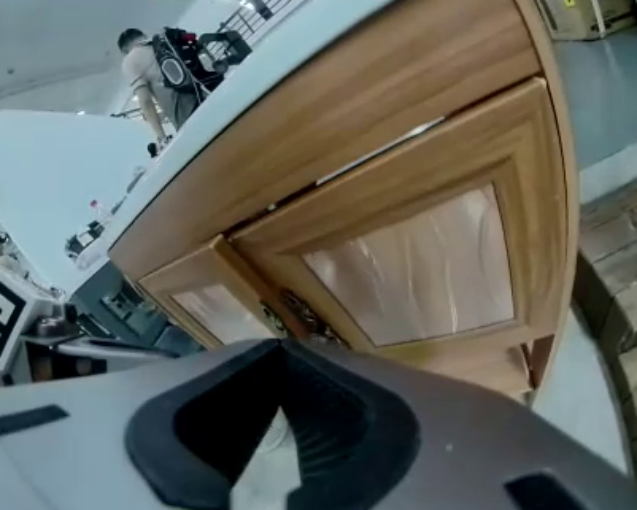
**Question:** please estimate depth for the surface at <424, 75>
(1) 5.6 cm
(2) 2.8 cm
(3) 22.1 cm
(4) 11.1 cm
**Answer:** 4

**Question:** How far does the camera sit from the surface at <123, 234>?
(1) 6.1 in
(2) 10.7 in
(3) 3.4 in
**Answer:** 2

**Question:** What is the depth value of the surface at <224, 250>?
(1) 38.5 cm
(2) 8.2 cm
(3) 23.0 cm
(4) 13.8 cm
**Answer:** 3

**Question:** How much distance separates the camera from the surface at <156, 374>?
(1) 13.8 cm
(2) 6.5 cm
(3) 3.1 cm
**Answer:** 2

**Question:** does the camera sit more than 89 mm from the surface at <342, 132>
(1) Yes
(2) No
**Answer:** 1

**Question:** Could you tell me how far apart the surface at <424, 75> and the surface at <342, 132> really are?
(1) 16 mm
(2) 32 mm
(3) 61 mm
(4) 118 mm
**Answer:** 3

